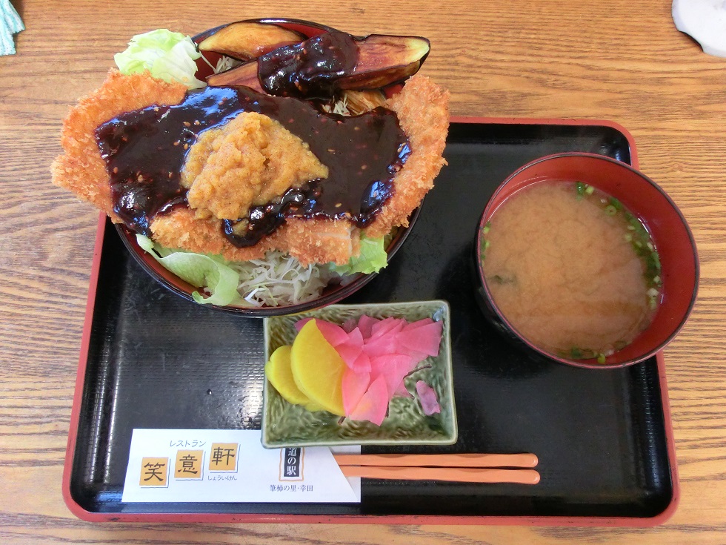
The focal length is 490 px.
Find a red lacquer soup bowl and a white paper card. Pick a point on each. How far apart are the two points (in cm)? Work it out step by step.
Red lacquer soup bowl: at (649, 215), depth ≈ 29.3 cm
White paper card: at (230, 469), depth ≈ 28.7 cm
Offset across the image ≈ 29.2 cm
Depth offset = 29.3 - 28.7 = 0.6 cm
Total distance = sqrt(offset across the image^2 + depth offset^2) = sqrt(29.2^2 + 0.6^2) = 29.2 cm
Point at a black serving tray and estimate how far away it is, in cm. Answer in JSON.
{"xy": [490, 373], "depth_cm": 30.8}
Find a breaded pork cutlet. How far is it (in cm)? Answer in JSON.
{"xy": [292, 233], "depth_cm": 25.9}
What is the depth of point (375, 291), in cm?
32.1
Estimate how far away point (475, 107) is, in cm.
35.8
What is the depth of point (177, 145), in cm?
25.1
